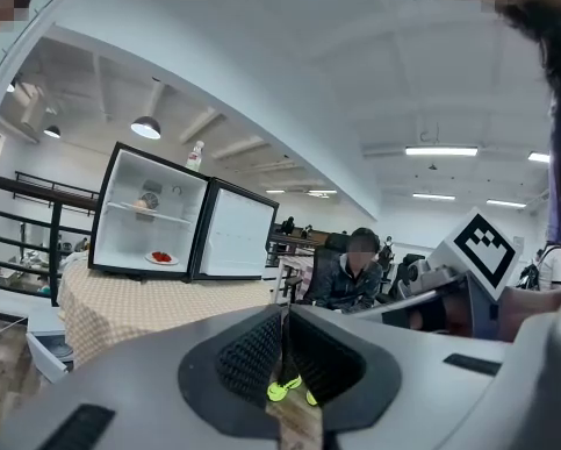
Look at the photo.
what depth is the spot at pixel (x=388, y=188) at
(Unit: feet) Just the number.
16.9
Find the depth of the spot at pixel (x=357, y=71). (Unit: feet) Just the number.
6.6
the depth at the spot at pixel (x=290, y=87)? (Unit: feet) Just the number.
6.7
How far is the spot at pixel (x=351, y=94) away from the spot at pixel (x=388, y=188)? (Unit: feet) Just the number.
12.1
